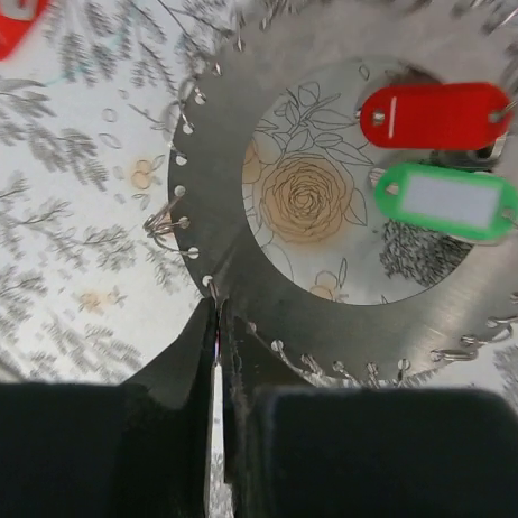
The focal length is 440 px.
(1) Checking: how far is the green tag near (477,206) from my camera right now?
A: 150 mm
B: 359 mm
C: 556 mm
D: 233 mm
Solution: A
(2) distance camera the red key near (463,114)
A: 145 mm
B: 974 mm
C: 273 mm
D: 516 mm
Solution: A
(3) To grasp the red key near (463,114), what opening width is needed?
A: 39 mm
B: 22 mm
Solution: B
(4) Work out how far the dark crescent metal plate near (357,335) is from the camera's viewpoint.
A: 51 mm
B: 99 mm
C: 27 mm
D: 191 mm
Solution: D
